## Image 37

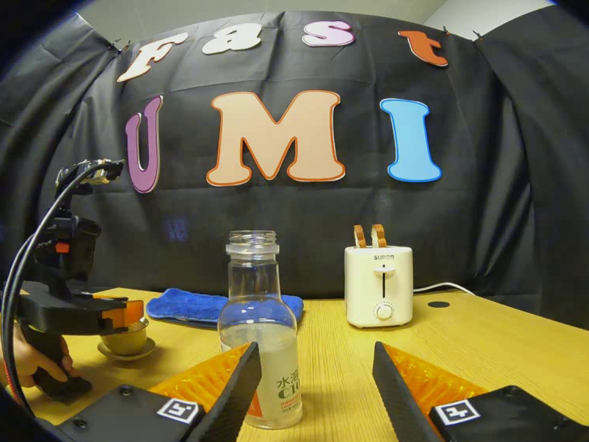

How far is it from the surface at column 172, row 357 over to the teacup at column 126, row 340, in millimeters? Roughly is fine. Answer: 80
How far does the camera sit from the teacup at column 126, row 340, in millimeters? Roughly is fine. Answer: 252
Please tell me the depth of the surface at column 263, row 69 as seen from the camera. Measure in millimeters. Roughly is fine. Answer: 673
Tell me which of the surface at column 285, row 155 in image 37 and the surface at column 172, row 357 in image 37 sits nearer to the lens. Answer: surface at column 172, row 357 in image 37
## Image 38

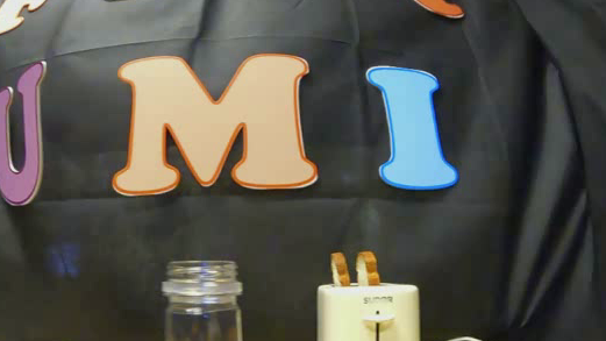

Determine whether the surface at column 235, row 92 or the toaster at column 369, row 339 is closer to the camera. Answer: toaster at column 369, row 339
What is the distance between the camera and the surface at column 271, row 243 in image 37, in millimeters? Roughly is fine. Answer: 182
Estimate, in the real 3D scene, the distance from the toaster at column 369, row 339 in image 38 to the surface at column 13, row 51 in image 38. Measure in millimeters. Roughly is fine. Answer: 1065
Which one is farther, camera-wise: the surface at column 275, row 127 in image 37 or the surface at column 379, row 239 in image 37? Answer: surface at column 275, row 127 in image 37
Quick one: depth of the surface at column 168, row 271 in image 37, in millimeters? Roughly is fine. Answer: 693
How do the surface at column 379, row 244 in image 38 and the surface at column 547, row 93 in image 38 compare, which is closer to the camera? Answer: surface at column 379, row 244 in image 38
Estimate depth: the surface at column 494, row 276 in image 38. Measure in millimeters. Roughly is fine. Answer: 653
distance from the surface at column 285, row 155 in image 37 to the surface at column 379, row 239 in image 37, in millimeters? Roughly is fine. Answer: 348
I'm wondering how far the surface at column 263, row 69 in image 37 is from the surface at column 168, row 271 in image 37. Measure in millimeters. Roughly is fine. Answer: 770
